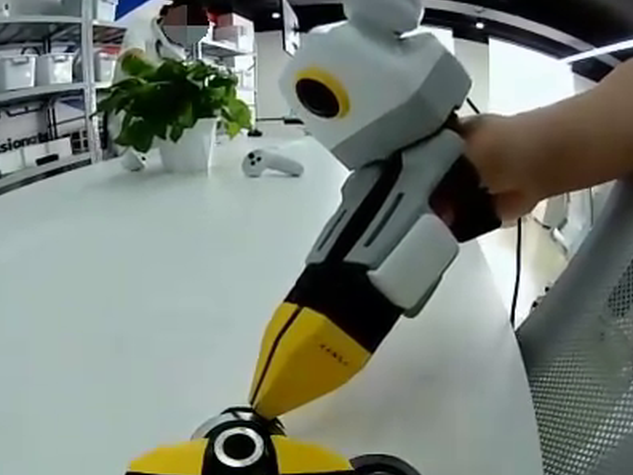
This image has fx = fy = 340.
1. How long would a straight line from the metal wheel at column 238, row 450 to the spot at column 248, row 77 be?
507.6 centimetres
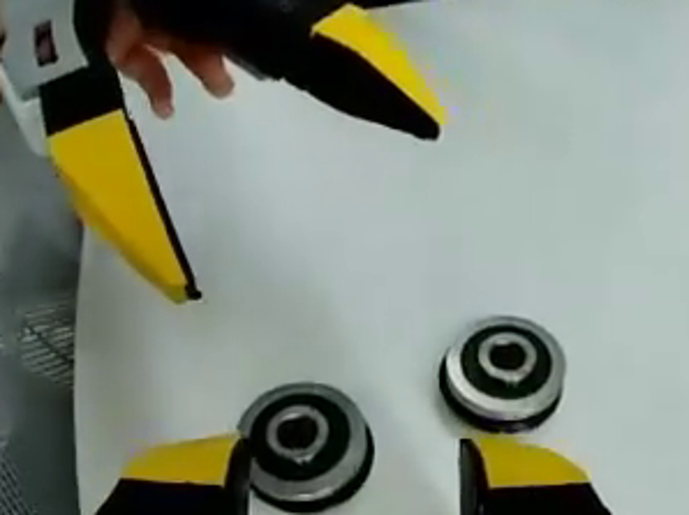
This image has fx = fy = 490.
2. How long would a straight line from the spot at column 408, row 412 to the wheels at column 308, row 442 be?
4.0 centimetres
